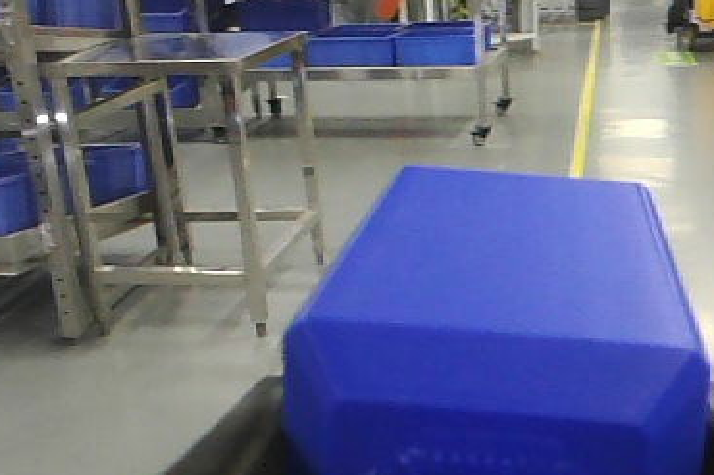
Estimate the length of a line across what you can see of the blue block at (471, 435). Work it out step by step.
True size: about 4.4 cm
Opposite edges: (285, 434), (706, 437)
Size in the image = sqrt((706 - 285)^2 + (437 - 434)^2) = 421 px
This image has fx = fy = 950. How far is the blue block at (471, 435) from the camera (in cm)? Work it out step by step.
Distance = focal length * true size / size in the image = 950 * 4.4 / 421 = 9.9 cm
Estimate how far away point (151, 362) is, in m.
2.573
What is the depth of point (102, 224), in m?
2.974
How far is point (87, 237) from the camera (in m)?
2.686
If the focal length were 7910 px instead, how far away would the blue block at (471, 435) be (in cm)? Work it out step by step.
Distance = focal length * true size / size in the image = 7910 * 4.4 / 421 = 82.7 cm
